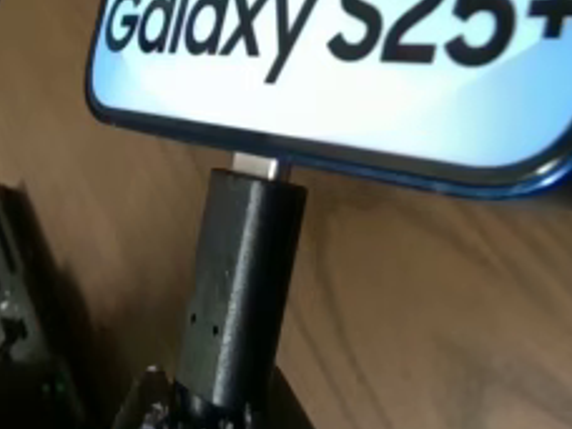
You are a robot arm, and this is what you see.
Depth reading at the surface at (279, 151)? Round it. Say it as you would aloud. eight centimetres
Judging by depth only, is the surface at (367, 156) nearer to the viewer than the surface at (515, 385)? yep
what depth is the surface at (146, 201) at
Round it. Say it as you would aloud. forty-eight centimetres
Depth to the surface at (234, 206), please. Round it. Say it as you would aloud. nine centimetres
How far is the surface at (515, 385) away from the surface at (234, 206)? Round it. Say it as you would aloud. twenty-four centimetres
